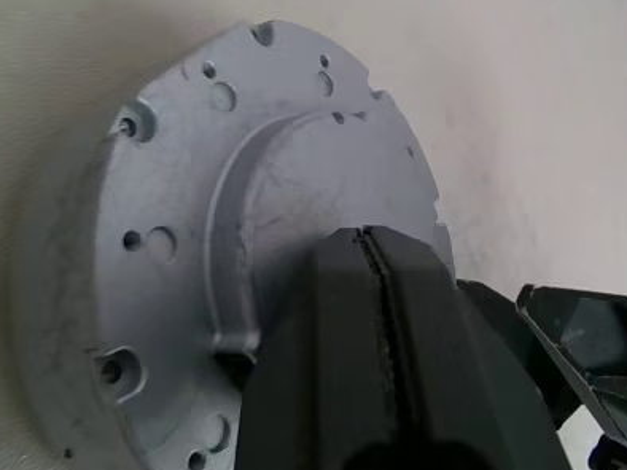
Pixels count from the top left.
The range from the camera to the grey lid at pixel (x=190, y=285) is ninety-two millimetres.
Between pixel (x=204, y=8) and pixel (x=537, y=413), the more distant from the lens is pixel (x=204, y=8).
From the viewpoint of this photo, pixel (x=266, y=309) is ninety-five millimetres away.
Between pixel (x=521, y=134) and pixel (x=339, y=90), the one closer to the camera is pixel (x=339, y=90).
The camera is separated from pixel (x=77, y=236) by eighty-five millimetres.
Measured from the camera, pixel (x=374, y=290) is seventy-nine millimetres away.
